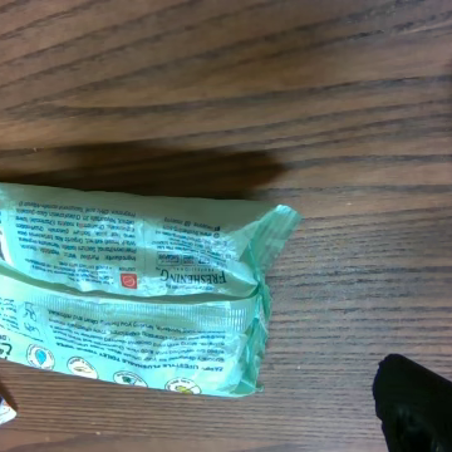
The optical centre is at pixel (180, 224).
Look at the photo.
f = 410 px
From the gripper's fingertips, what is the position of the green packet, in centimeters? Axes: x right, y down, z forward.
[-2.1, -1.8, 3.4]
